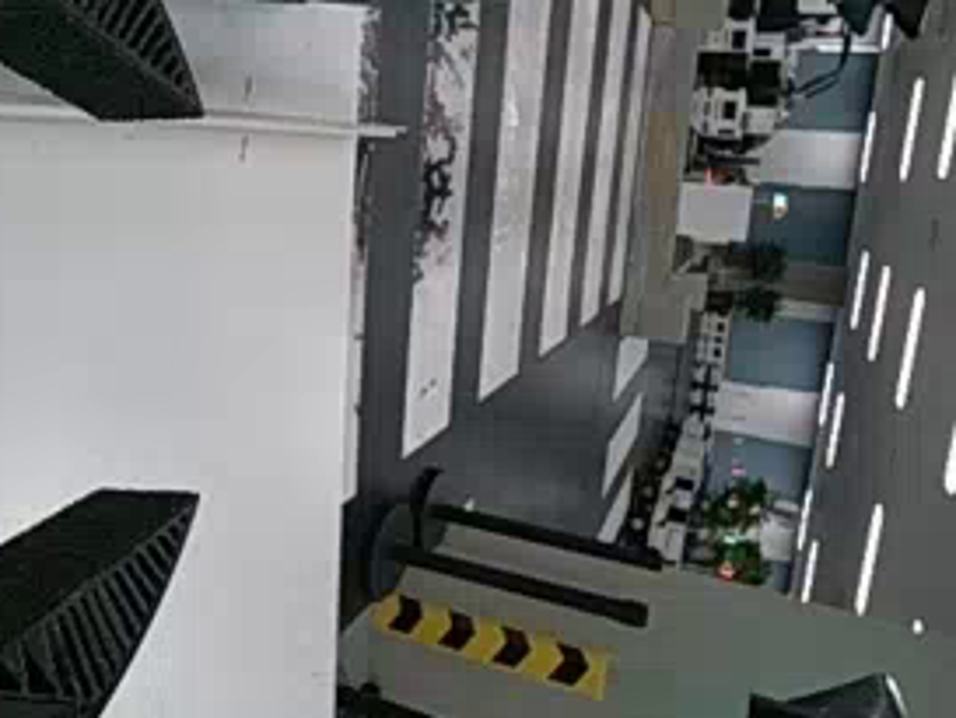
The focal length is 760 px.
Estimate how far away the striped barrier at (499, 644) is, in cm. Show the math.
Physical span: about 79.3 cm
Edges: (375, 606), (606, 678)
Apparent span = sqrt((606 - 375)^2 + (678 - 606)^2) = 242 px
Distance from the camera = focal length * physical span / apparent span = 760 * 79.3 / 242 = 249.0 cm
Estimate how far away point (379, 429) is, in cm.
244.8
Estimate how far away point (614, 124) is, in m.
5.137
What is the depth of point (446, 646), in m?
2.494
